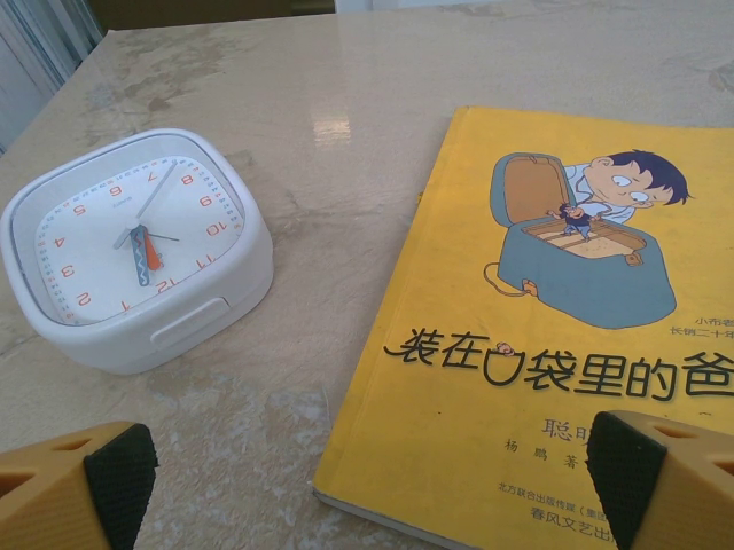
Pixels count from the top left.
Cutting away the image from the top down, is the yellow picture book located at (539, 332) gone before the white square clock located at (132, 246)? No
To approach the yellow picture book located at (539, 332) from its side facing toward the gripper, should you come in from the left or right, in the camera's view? Left
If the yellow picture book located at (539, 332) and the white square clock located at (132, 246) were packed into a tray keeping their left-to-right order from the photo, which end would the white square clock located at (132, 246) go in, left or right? Left
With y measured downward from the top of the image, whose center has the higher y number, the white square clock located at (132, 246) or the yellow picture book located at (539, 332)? The yellow picture book
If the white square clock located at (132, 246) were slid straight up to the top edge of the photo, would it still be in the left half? Yes
